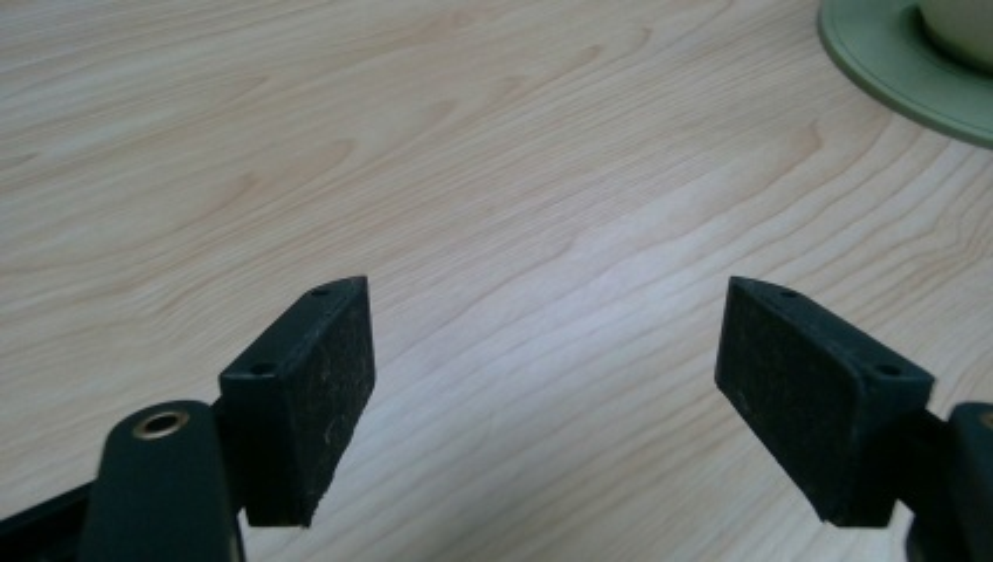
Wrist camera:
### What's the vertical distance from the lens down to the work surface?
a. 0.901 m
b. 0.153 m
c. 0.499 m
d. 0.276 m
b

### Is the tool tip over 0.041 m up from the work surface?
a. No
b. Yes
b

